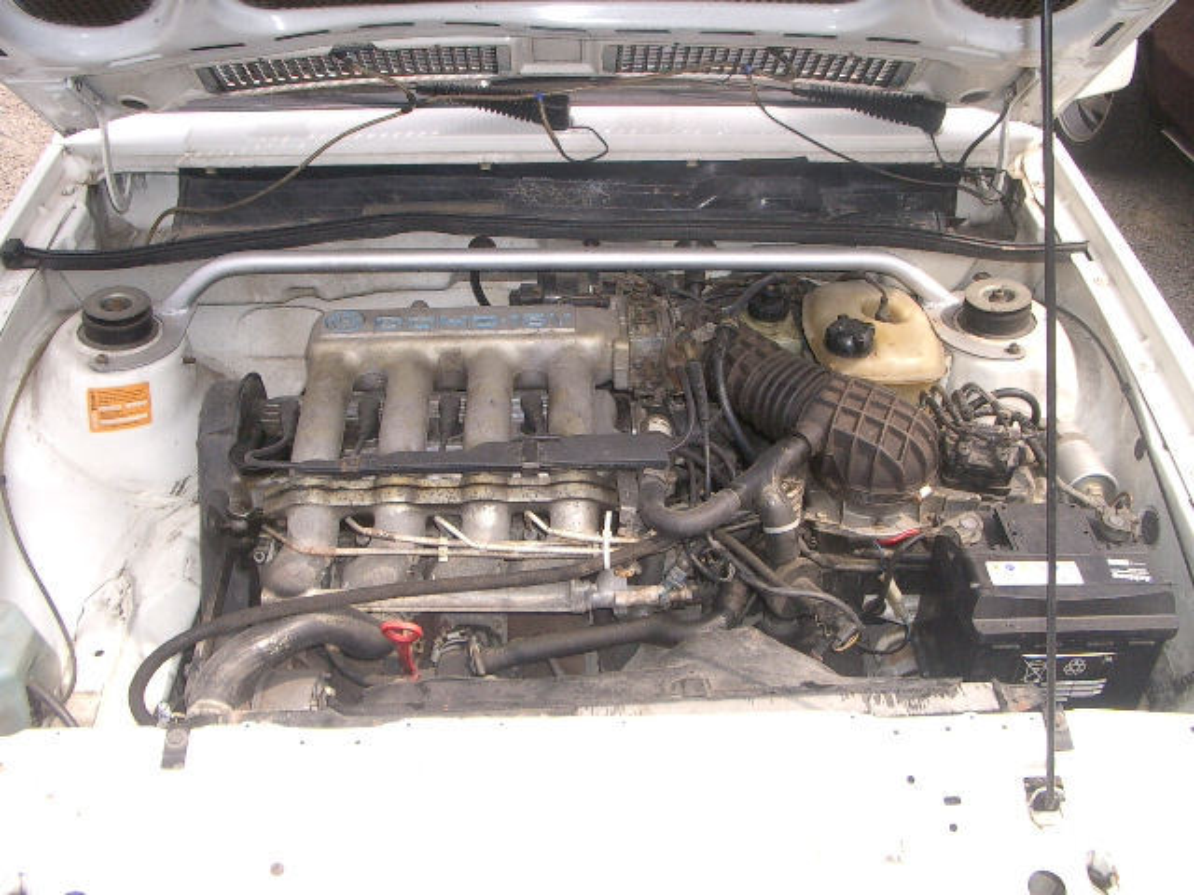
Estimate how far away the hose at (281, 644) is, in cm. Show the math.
Edges: (186, 692), (379, 622)
True size ~ 20.2 cm
Size in the image = sqrt((379 - 186)**2 + (692 - 622)**2) = 205 px
Focal length ~ 1210 px
Distance from the camera = focal length * true size / size in the image = 1210 * 20.2 / 205 = 119.2 cm
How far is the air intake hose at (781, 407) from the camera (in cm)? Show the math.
Edges: (645, 471), (938, 469)
True size ~ 32.5 cm
Size in the image = sqrt((938 - 645)**2 + (471 - 469)**2) = 293 px
Distance from the camera = focal length * true size / size in the image = 1210 * 32.5 / 293 = 134.2 cm
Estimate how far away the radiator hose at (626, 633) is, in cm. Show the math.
Edges: (475, 674), (749, 598)
True size ~ 30.3 cm
Size in the image = sqrt((749 - 475)**2 + (674 - 598)**2) = 284 px
Distance from the camera = focal length * true size / size in the image = 1210 * 30.3 / 284 = 129.1 cm
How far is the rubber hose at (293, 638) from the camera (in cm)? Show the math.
Edges: (186, 692), (380, 623)
True size ~ 20.2 cm
Size in the image = sqrt((380 - 186)**2 + (692 - 623)**2) = 206 px
Distance from the camera = focal length * true size / size in the image = 1210 * 20.2 / 206 = 118.7 cm
